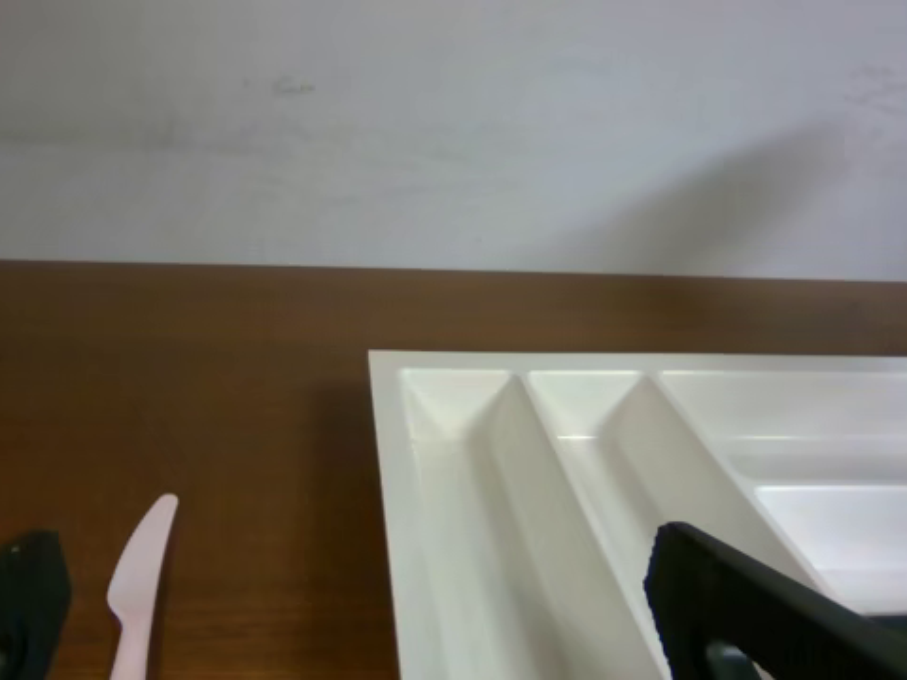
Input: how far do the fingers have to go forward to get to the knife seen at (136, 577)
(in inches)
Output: That'd be 5.3 inches.
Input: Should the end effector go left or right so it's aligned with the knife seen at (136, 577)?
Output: For the knife seen at (136, 577), it's left.
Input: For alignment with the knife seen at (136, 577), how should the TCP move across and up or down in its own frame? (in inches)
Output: The gripper should go 4.1 inches left and 5.9 inches down.
